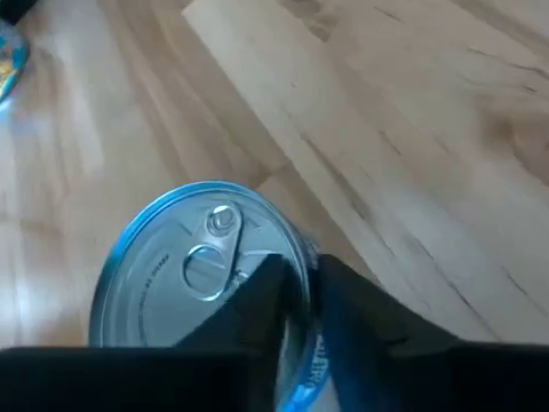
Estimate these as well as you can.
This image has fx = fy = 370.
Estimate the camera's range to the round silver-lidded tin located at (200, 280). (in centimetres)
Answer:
11.1 centimetres.
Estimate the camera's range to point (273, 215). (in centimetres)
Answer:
10.7 centimetres.
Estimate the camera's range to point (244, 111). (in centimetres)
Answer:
15.2 centimetres.
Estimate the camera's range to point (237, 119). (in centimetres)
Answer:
15.3 centimetres.
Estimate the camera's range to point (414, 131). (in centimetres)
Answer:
11.9 centimetres.
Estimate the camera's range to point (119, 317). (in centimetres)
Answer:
11.8 centimetres.
